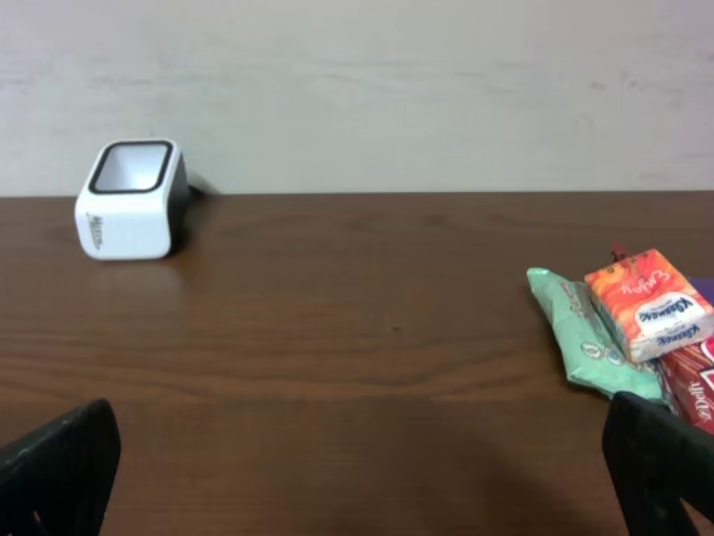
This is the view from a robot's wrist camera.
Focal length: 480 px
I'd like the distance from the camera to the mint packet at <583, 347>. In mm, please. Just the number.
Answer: 321
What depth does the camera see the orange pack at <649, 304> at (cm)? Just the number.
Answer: 31
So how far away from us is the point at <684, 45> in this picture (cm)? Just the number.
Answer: 55
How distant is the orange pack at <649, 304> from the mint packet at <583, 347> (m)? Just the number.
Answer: 0.05
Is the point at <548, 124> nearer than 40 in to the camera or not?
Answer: Yes.
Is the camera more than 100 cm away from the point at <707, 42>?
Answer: No.
